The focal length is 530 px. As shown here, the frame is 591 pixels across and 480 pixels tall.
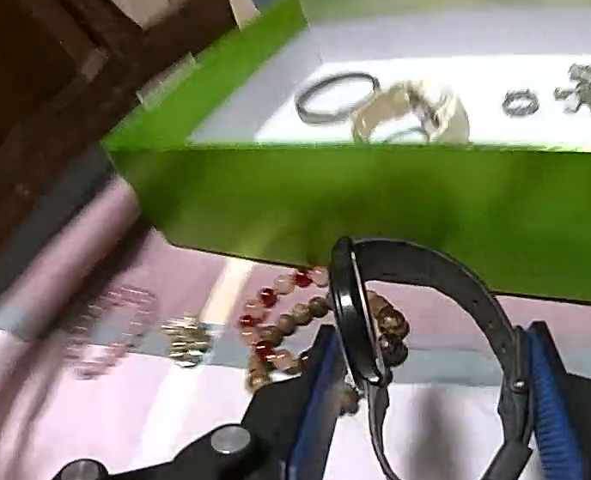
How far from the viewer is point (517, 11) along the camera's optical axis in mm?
291

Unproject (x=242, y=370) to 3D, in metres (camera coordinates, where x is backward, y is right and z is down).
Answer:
(-0.222, -0.024, 0.055)

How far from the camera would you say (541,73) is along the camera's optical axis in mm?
288

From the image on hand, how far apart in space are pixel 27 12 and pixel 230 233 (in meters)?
0.190

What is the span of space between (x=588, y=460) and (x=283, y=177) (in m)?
0.159

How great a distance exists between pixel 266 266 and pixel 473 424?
133 mm

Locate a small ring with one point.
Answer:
(521, 102)

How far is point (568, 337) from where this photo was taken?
169 mm

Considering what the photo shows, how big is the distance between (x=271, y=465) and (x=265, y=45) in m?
0.327

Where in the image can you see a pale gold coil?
(413, 112)

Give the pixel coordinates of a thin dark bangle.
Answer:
(336, 94)

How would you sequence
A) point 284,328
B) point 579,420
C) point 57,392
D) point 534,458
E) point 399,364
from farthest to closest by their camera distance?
1. point 57,392
2. point 284,328
3. point 399,364
4. point 534,458
5. point 579,420

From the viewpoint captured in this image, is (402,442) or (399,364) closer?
(402,442)

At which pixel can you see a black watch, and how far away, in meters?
[435,325], 0.199 meters

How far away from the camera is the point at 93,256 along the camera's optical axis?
288 mm

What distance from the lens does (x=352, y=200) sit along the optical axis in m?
0.195

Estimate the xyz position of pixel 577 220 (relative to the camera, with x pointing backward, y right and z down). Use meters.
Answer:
(-0.148, 0.087, -0.006)

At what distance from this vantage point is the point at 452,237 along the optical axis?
0.602 ft

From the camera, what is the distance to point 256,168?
21.1cm

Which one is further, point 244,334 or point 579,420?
point 244,334

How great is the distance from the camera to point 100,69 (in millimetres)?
314
